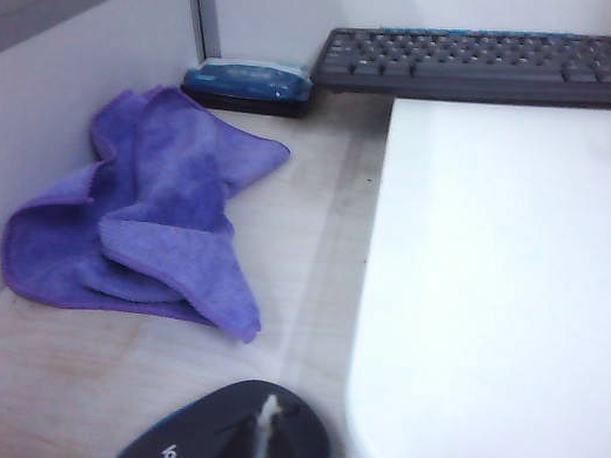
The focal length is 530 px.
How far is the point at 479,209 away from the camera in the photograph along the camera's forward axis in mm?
297

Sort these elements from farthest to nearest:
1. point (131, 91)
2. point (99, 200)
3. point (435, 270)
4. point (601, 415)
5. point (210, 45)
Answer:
1. point (210, 45)
2. point (131, 91)
3. point (99, 200)
4. point (435, 270)
5. point (601, 415)

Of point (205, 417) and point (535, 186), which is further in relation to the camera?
point (535, 186)

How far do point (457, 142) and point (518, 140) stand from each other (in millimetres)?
43

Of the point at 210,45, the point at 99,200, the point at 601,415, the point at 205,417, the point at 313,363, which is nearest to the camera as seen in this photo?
the point at 601,415

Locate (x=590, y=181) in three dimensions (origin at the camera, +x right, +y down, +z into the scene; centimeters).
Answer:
(17.3, -2.9, 32.2)

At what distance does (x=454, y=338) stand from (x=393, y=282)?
40mm

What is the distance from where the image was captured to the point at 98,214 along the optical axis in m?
0.366

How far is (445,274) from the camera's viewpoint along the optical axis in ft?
0.833

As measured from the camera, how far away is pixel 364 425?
0.191 metres

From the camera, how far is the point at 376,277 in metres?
0.252

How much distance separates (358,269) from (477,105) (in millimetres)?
172

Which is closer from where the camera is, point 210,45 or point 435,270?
point 435,270

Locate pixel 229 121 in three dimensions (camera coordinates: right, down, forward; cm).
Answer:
(-7.3, -10.3, 51.2)

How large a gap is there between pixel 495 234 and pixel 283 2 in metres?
0.358

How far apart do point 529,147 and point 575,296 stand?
0.476 feet

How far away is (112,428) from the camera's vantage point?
0.254m

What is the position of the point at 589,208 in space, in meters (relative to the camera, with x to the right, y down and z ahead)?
(0.160, -0.012, 0.298)

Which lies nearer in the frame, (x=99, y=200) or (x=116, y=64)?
(x=99, y=200)

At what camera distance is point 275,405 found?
0.234 meters

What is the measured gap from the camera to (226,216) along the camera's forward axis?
38.9cm

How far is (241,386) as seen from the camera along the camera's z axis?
0.243 metres

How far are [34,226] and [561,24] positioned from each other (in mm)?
476
